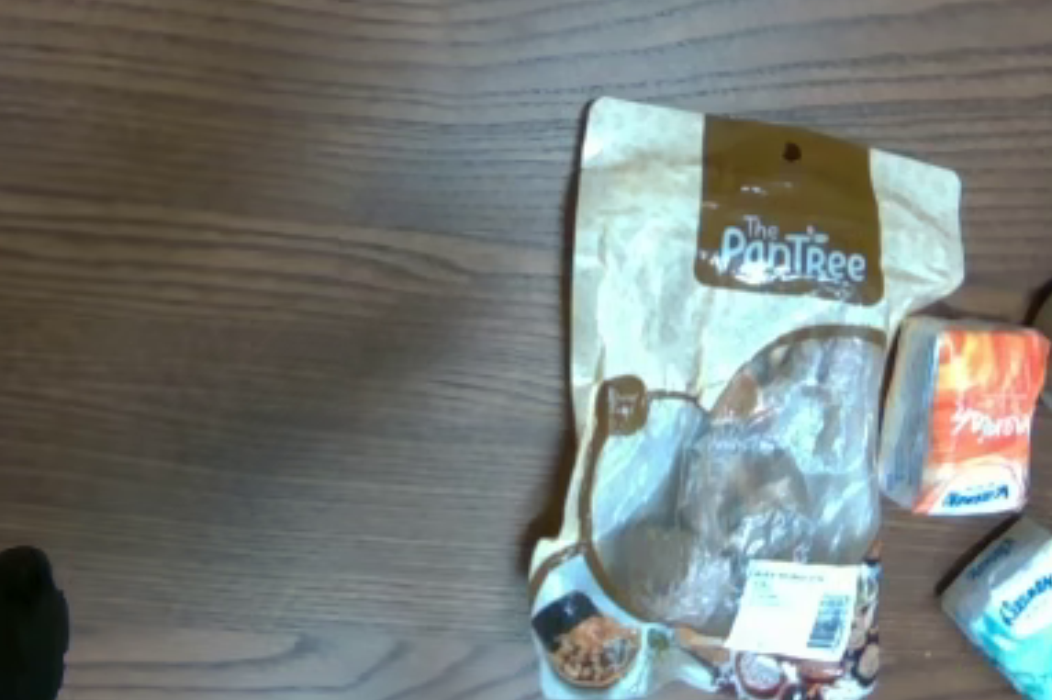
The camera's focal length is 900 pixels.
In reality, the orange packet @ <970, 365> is 0.055 m wide.
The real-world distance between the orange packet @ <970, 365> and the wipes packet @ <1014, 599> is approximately 0.103 m.
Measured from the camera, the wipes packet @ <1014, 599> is 0.356 m away.
